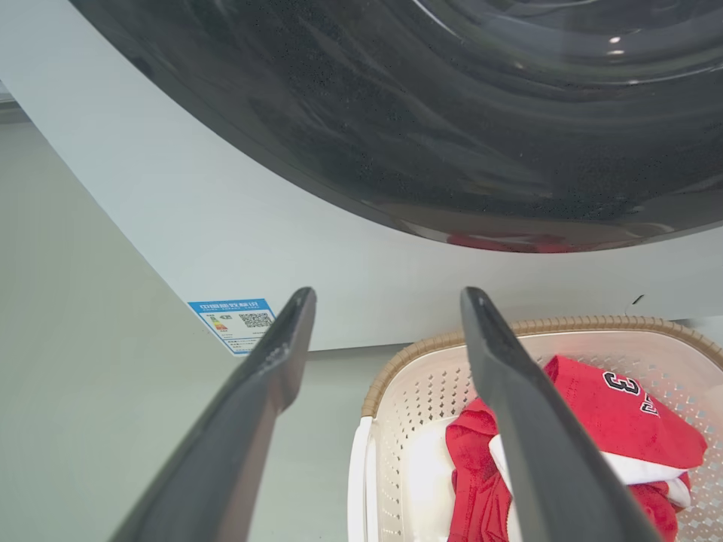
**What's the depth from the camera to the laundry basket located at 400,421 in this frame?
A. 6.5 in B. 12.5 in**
B

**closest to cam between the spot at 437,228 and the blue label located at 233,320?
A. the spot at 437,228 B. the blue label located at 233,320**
A

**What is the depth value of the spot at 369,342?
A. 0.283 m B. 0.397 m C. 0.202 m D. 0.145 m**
B

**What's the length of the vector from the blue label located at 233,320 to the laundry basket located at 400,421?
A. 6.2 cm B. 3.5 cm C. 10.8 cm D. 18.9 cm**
D

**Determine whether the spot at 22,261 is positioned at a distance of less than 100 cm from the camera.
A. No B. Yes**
B

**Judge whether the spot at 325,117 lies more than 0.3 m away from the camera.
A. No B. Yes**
A

